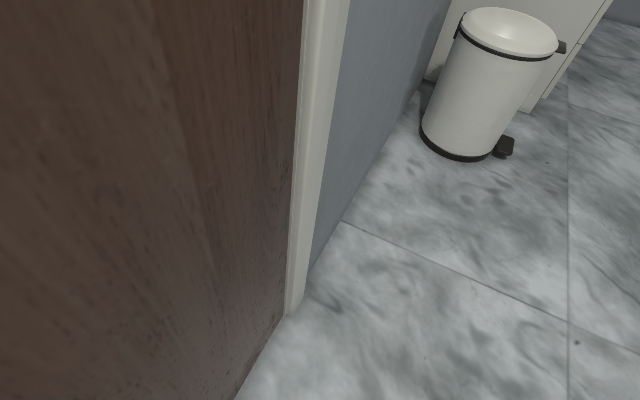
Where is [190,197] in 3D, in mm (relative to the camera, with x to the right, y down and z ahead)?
(-86, -2, 233)

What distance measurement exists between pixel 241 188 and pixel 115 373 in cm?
15.8

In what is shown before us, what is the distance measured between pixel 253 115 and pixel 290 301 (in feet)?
1.603

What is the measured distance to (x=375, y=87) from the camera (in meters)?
0.629

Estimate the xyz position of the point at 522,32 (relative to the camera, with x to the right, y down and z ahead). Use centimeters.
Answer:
(48.9, -40.5, 84.8)

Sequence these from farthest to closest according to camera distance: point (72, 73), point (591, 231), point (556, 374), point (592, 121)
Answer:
point (592, 121) → point (591, 231) → point (556, 374) → point (72, 73)

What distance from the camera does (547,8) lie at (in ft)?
3.600

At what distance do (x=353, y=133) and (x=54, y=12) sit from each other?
524 millimetres

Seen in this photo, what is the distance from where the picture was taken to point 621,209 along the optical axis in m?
1.040

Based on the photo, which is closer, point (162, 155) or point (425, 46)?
point (162, 155)

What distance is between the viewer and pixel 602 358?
2.418ft

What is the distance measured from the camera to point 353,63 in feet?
1.457

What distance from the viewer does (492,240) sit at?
91.2 cm

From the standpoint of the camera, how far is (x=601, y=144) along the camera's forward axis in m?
1.248

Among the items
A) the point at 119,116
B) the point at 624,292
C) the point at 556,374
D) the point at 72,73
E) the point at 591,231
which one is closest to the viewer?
the point at 72,73

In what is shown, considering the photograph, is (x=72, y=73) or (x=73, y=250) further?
(x=73, y=250)

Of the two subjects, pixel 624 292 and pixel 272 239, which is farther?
pixel 624 292

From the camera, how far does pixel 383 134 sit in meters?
0.995

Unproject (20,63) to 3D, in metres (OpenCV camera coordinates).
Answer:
(-0.096, -0.044, 0.113)

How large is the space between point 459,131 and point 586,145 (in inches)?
22.34

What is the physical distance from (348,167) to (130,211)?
546mm

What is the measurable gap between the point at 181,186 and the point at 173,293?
9.4cm

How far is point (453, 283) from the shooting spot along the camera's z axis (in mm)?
816
